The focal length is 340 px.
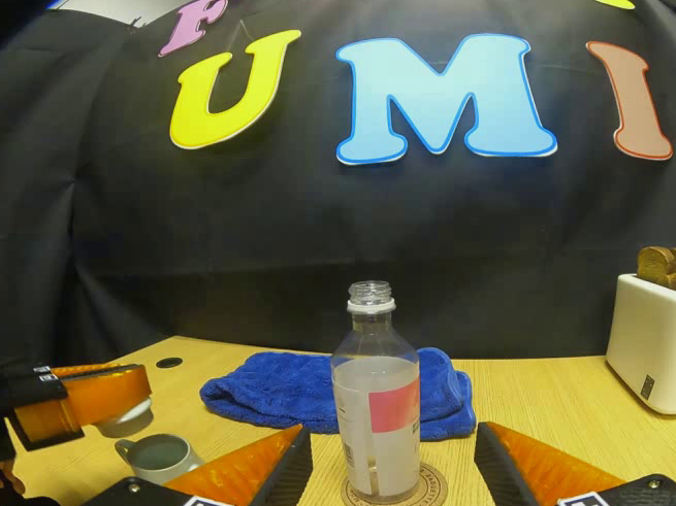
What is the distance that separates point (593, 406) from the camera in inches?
10.34

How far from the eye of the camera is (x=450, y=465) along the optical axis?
227mm

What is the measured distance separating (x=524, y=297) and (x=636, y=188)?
298 millimetres

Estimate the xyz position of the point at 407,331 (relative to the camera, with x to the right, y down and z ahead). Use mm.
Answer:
(115, 149, 531)

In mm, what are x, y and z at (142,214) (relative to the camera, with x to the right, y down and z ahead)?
(-484, -120, 711)

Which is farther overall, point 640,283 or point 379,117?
point 379,117

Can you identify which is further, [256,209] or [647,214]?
[256,209]

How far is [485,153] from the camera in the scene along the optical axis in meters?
0.47

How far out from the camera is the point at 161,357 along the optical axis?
0.61 meters

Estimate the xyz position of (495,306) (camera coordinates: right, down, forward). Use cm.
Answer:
(25.0, 9.4, 47.6)

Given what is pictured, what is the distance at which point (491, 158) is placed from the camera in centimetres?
46.2

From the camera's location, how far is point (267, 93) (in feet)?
1.88

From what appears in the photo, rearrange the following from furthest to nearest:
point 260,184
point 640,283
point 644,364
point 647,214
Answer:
point 260,184
point 647,214
point 640,283
point 644,364

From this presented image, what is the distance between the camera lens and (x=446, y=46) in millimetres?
476

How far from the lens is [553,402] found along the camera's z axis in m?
0.30

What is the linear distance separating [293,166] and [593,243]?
53.3 cm

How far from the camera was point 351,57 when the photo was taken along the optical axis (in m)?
0.54

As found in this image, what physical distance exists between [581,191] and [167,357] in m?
0.85

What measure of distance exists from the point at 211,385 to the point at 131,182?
63.5cm

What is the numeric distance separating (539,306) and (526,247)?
0.363 feet

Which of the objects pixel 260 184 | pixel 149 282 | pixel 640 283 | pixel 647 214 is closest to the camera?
pixel 640 283

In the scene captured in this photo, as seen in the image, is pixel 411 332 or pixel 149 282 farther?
pixel 149 282

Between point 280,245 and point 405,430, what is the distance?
0.47 meters
